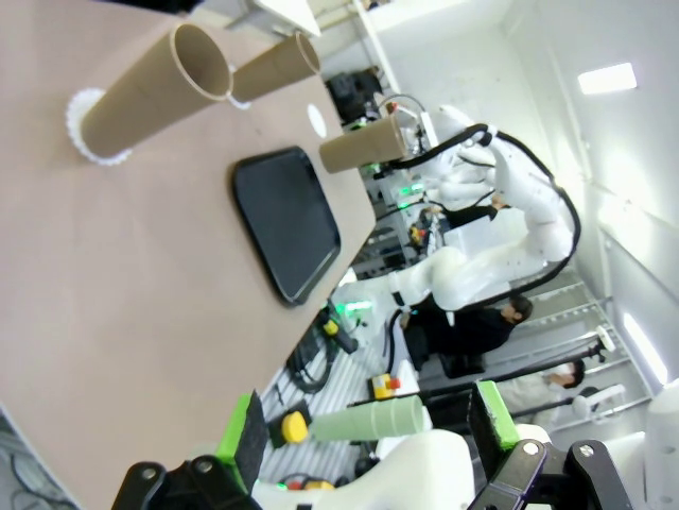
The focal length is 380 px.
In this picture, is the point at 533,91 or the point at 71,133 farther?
the point at 533,91

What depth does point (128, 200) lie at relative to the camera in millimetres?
380

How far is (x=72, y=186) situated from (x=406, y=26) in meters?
4.069

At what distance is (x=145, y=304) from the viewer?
371 millimetres

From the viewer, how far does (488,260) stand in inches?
39.30

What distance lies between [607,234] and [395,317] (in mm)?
3414

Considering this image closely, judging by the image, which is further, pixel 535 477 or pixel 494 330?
pixel 494 330

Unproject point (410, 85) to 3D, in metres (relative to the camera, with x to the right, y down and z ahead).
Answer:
(0.897, -2.283, 4.675)

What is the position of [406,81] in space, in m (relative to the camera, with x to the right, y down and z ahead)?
(0.856, -2.340, 4.666)

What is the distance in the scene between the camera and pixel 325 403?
945mm

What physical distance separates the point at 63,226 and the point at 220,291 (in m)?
0.232

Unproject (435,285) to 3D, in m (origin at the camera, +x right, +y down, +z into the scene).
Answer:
(0.267, 0.072, 1.078)

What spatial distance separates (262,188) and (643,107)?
2956mm

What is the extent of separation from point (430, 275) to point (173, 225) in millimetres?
818

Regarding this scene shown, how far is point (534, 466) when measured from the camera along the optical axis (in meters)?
0.075

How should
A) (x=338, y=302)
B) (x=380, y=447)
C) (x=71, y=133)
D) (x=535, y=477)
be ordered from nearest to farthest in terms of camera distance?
(x=535, y=477)
(x=71, y=133)
(x=380, y=447)
(x=338, y=302)

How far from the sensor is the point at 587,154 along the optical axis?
335.0 cm

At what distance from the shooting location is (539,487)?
3.02 inches

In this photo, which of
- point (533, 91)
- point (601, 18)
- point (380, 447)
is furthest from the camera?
point (533, 91)

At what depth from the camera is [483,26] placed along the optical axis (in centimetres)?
396.3

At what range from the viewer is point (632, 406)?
2.454m

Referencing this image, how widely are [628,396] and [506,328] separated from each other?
1.391 meters

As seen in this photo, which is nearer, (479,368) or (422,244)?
(422,244)
